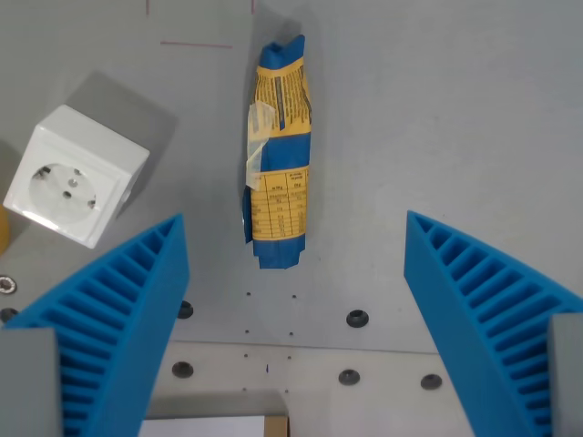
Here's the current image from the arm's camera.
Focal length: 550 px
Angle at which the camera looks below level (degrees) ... 65
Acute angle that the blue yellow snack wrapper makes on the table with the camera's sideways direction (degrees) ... 88
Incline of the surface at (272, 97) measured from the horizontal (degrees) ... 15
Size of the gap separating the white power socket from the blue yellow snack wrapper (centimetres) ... 7
